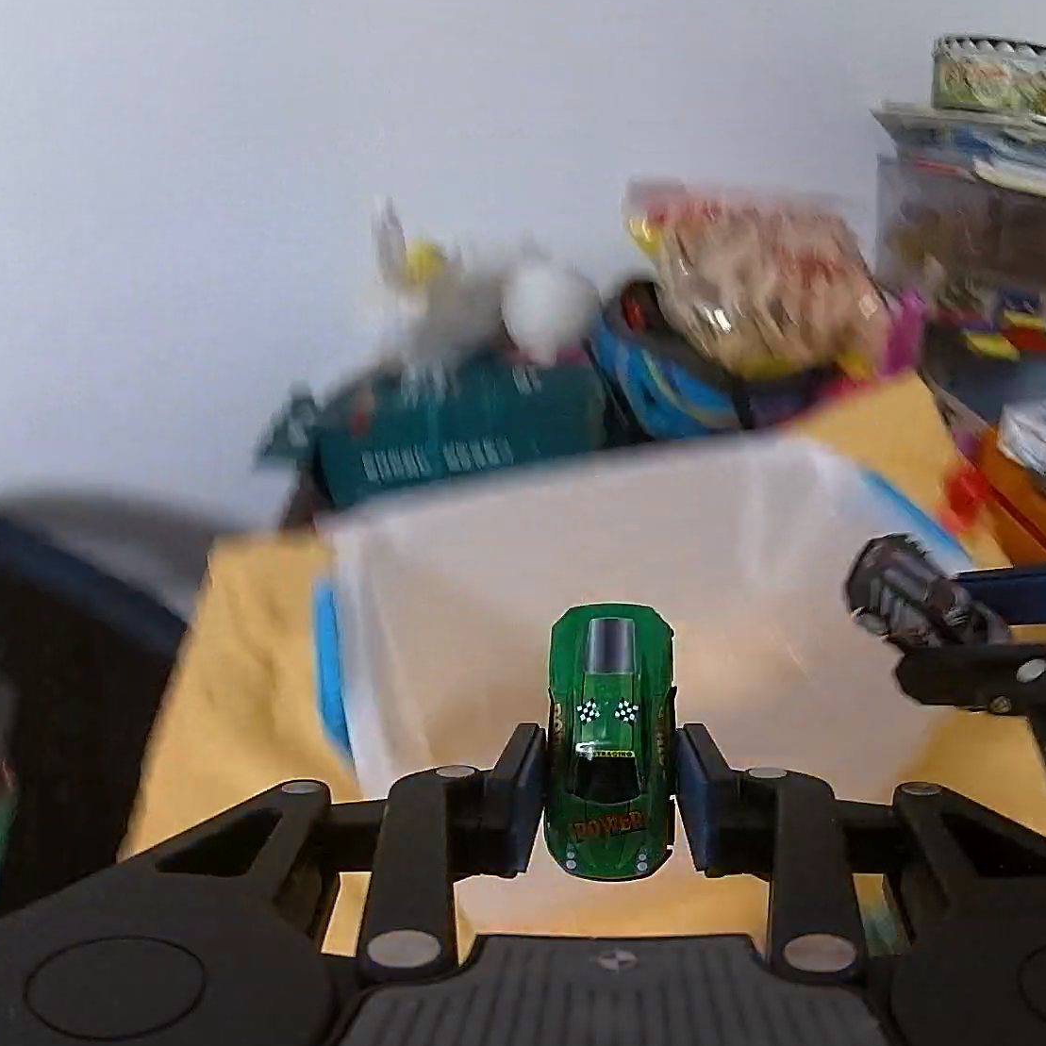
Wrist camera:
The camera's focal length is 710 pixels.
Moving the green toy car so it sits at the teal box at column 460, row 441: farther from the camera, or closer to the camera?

Farther.

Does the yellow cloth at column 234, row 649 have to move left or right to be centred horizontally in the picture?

Right.

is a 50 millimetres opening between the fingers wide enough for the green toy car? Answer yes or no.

Yes.

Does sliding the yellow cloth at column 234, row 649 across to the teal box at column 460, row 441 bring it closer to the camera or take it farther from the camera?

Farther.

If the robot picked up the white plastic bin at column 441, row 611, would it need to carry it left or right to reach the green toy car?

Right.

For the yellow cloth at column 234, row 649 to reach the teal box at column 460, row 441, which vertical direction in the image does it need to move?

Up.

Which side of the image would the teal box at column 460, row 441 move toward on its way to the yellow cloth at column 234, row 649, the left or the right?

Left.

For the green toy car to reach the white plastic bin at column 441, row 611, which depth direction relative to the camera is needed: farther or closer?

Farther.

